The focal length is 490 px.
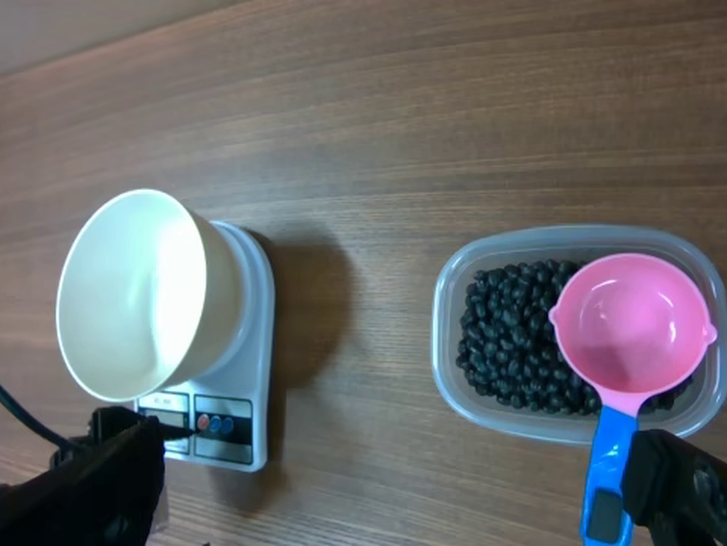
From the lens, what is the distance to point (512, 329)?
29.7 centimetres

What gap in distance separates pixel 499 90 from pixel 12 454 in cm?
66.2

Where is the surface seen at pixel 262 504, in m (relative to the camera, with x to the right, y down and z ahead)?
(-0.086, 0.200, 0.432)

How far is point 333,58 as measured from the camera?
471 mm

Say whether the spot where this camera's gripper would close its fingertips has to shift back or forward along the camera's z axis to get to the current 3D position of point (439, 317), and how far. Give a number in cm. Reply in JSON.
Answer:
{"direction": "forward", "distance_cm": 21.4}

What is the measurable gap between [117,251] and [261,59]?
237 mm

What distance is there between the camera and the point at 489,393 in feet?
0.98

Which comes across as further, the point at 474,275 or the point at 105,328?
the point at 105,328

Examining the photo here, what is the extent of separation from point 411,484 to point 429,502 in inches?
0.74

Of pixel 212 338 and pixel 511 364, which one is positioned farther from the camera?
pixel 212 338

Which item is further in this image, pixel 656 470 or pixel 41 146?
pixel 41 146

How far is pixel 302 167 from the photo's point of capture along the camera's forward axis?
46.8cm

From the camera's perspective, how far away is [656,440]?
85mm

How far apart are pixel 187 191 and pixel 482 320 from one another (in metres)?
0.36

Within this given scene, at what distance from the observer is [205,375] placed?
45.0 cm

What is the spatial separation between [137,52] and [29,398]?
0.43m

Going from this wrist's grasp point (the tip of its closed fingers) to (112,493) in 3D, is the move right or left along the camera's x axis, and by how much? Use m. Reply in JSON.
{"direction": "left", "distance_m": 0.048}

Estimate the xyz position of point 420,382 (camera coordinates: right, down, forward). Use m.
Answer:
(0.045, 0.086, 0.382)

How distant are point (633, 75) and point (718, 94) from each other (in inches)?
2.27

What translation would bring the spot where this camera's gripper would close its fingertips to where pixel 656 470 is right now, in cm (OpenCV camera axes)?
(4.6, 0.1, -1.0)

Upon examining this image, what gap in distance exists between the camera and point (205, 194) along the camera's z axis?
520 millimetres

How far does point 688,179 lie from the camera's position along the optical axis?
12.39 inches

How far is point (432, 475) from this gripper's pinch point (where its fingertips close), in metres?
0.30

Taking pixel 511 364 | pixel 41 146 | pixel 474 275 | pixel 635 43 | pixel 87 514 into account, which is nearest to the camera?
pixel 87 514

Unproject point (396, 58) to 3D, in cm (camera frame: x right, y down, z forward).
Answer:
(3.0, -19.2, 43.8)

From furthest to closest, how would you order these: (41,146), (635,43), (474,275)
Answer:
(41,146), (635,43), (474,275)

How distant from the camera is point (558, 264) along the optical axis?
29.9 cm
